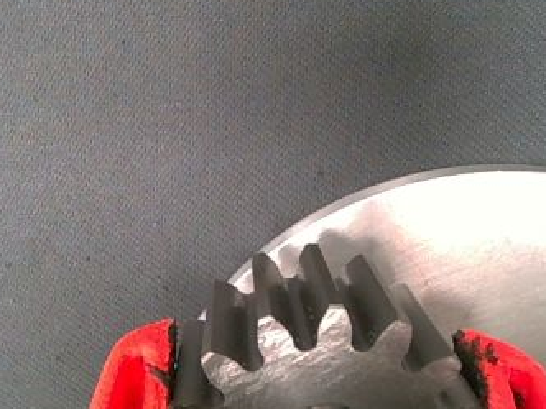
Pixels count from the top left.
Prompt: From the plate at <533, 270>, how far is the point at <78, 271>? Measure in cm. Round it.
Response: Close to 9 centimeters.

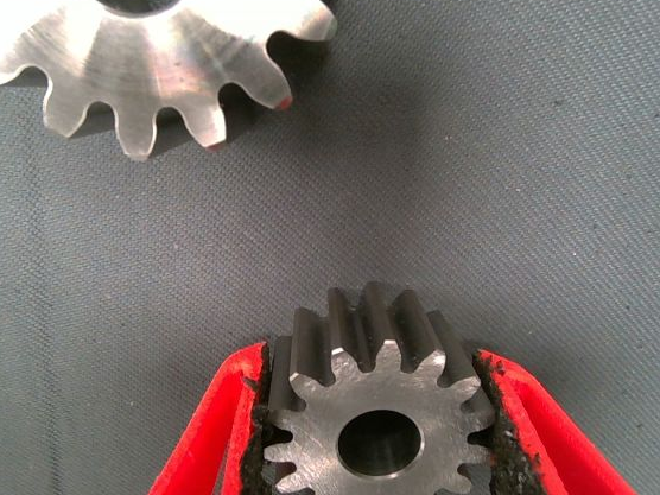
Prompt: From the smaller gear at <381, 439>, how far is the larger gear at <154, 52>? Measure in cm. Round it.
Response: Close to 7 centimeters.

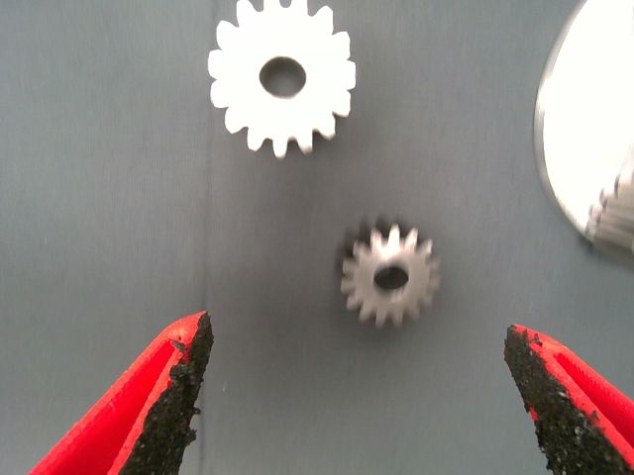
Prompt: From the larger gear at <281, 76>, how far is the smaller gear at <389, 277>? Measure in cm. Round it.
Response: Close to 9 centimeters.

